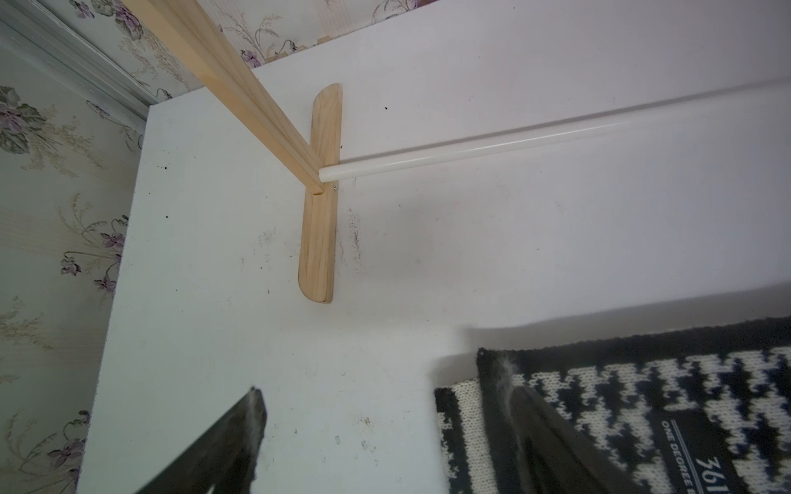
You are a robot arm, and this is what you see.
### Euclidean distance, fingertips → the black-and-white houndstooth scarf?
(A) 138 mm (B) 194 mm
B

